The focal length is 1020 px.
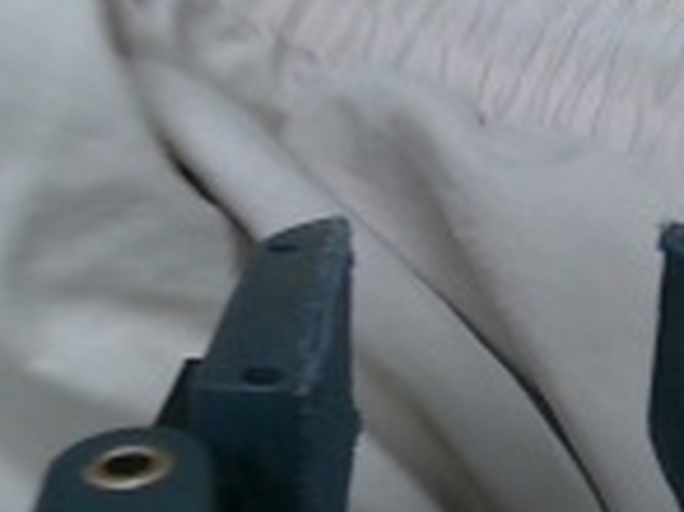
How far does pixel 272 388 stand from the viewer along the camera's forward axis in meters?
0.07

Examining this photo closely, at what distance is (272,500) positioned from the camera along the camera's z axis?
76 mm

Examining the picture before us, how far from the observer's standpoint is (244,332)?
8.4cm

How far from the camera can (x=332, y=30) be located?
0.21 meters

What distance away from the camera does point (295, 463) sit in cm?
7.5

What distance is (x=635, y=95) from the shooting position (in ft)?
0.66

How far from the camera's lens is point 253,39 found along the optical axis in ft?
0.70

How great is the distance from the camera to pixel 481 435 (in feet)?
0.55
